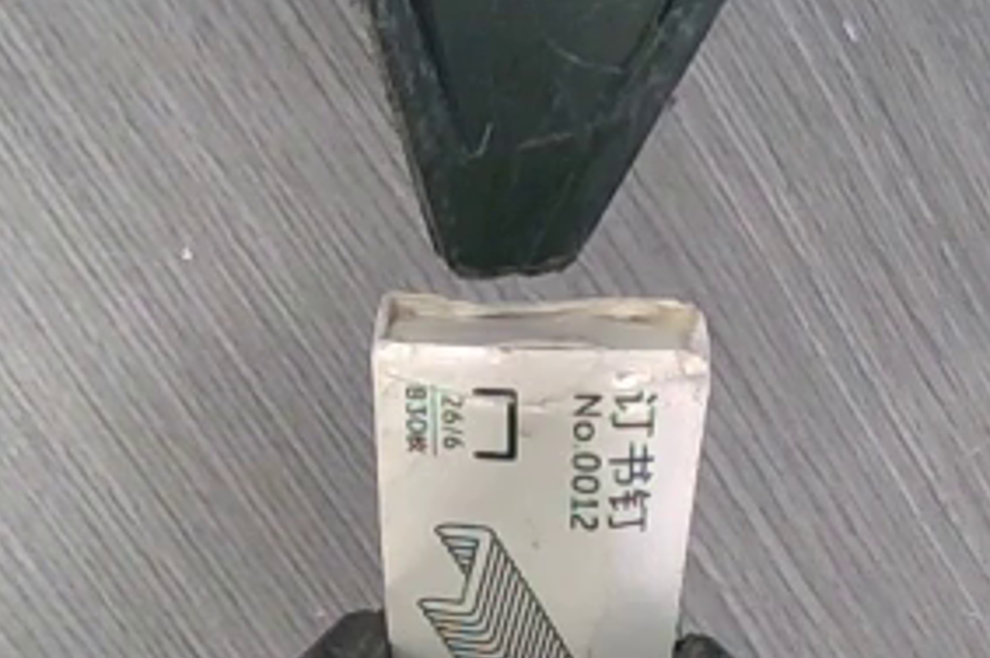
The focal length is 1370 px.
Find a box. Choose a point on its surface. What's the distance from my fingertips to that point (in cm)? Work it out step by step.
Where the fingertips would meet: at (525, 654), depth ≈ 14.9 cm
Box: at (533, 421), depth ≈ 12.2 cm
Ahead = object depth − fingertip depth = 12.2 − 14.9 = -2.7 cm
Right of the fingertips ≈ 0.1 cm
Down from the fingertips ≈ -2.4 cm
Distance = √(ahead² + right² + down²) = √((-2.7)² + 0.1² + (-2.4)²) = 3.6 cm
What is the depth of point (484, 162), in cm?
11.6
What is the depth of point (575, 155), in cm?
11.7
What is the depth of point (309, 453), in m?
0.25
